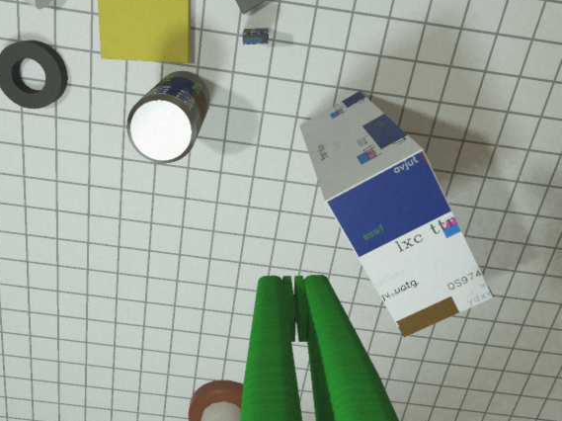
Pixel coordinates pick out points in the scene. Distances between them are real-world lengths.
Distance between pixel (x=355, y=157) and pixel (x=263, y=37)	140 millimetres
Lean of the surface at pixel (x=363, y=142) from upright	0°
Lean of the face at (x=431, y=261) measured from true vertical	90°
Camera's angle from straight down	23°
